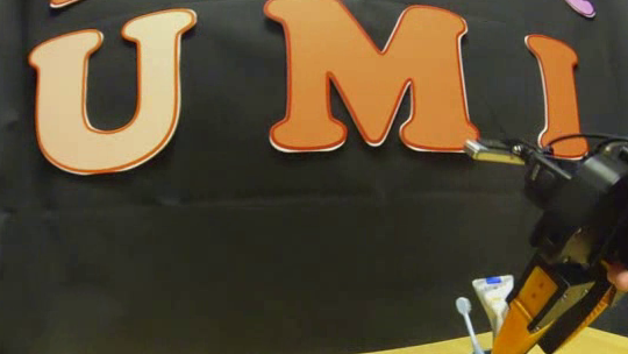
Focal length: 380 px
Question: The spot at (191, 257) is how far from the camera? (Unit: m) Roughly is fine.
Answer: The distance between the lens and the spot at (191, 257) is 0.54 meters.

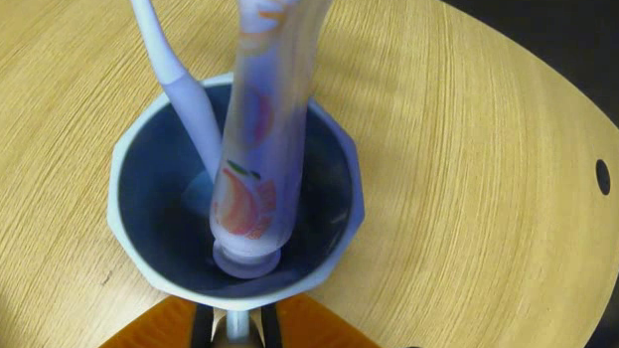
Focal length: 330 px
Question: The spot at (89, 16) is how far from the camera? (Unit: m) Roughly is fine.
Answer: The distance between the lens and the spot at (89, 16) is 0.23 meters.

